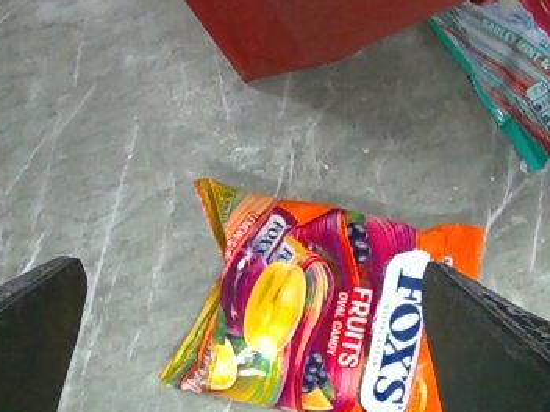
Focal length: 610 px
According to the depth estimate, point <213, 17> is 370 millimetres from the camera.
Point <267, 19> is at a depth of 291 millimetres.
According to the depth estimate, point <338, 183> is 382 millimetres from the camera.
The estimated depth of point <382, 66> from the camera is 384 millimetres.
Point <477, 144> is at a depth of 376 millimetres.
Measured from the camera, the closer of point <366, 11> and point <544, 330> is point <544, 330>.
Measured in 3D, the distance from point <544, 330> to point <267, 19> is 222 millimetres.
